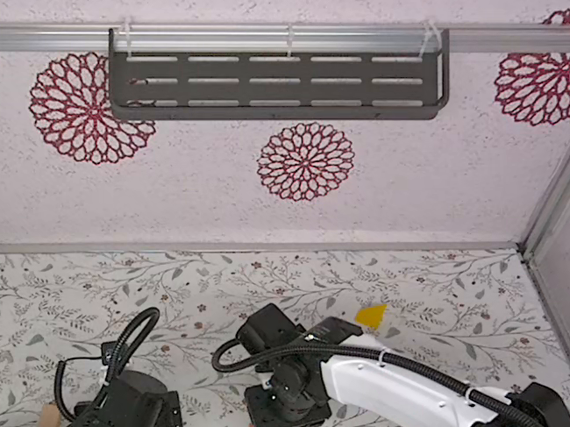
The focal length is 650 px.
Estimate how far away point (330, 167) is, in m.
1.164
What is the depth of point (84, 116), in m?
1.070
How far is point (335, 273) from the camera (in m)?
1.206
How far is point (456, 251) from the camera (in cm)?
124.0
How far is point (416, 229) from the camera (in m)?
1.277
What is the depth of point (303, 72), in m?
0.955
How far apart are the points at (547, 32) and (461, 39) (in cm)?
13.9
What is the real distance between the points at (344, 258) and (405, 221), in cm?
14.8
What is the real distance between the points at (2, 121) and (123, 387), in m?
0.589
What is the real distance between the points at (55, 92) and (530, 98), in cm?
76.3
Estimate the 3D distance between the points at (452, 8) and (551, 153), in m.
0.356
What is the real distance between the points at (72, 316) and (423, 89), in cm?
66.9
